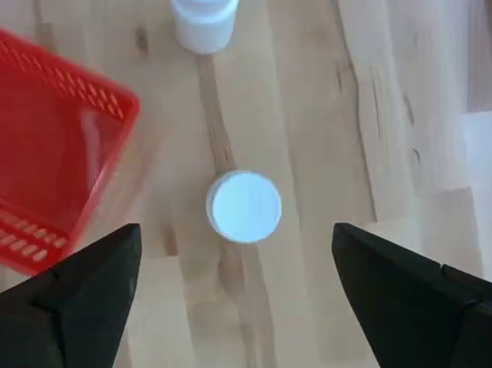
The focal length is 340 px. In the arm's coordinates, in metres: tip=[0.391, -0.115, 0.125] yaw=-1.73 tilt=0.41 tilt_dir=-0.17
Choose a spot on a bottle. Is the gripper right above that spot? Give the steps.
Bottle: at (244, 207)
Going straight down, the gripper lands at: (234, 226)
Offset right in the image ≈ 0.004 m
Offset up in the image ≈ 0.010 m
Image right, in the arm's axes = (cos(yaw), sin(yaw)) = (cos(-1.73), sin(-1.73)) = (-0.159, -0.987)
Image up, in the arm's axes = (-sin(yaw), cos(yaw)) = (0.987, -0.159)
Move = offset right × image right + offset up × image up = 0.004 × (-0.159, -0.987) + 0.010 × (0.987, -0.159) = (0.009, -0.006) m
Target = tip + move = (0.391, -0.115) + (0.009, -0.006) = (0.400, -0.121) m
Length of the move = √(0.009² + (-0.006)²) = 0.011 m
Lined up (within 0.02 m)? 0.011 < 0.02, so yes
